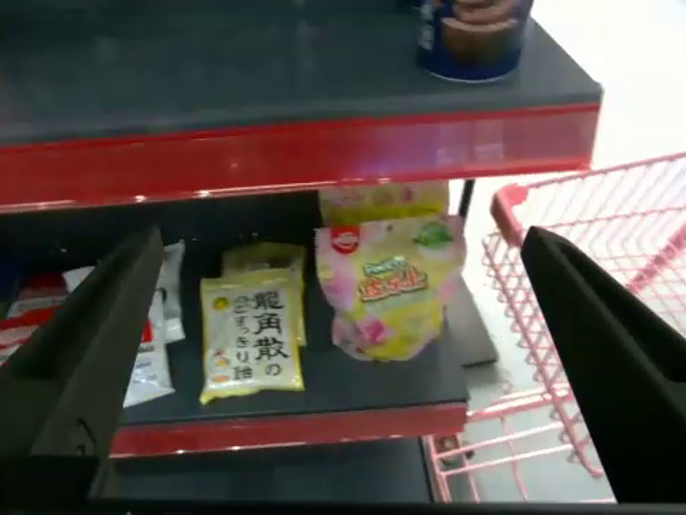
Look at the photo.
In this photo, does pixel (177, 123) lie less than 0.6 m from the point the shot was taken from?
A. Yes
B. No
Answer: A
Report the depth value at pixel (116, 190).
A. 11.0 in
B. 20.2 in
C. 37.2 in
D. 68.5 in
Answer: A
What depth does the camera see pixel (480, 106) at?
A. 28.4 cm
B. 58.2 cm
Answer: A
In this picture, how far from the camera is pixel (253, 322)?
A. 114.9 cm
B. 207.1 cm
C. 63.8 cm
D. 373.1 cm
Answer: C
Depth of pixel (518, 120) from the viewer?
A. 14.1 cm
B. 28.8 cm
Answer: B
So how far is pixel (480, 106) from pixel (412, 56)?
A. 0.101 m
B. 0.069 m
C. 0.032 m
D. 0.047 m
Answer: B
